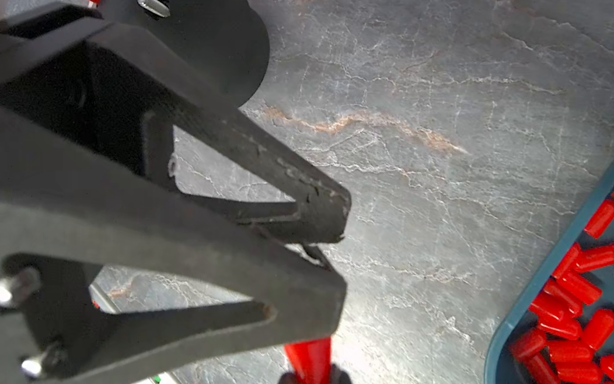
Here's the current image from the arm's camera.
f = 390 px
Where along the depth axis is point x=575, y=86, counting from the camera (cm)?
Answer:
25.6 centimeters
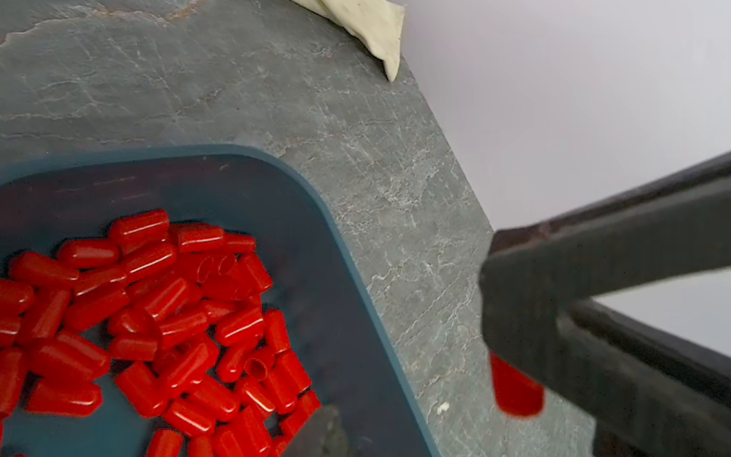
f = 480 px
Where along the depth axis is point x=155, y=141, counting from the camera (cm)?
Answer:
31.1 centimeters
